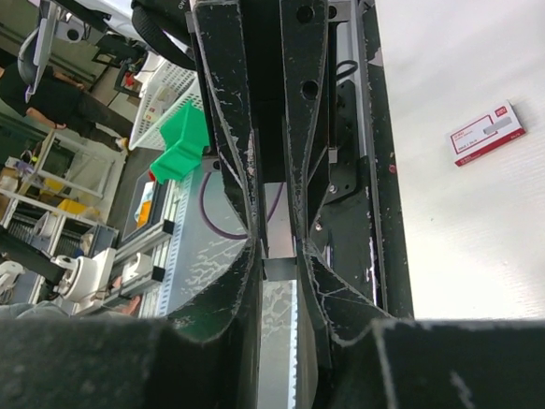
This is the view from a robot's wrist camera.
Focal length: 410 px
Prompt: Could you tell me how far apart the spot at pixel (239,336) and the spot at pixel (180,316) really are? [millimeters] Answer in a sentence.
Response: Measured in 3D, the distance from the spot at pixel (239,336) to the spot at pixel (180,316) is 17 millimetres.

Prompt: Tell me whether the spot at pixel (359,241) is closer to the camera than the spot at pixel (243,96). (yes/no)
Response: No.

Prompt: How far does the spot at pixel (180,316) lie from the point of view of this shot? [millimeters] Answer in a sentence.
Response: The photo places the spot at pixel (180,316) at a depth of 78 millimetres.

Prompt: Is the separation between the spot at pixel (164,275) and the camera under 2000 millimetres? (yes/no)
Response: Yes.

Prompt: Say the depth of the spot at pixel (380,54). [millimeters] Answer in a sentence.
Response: The range from the camera to the spot at pixel (380,54) is 594 millimetres.

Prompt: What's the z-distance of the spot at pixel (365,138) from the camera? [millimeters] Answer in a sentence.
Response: The spot at pixel (365,138) lies at roughly 534 millimetres from the camera.

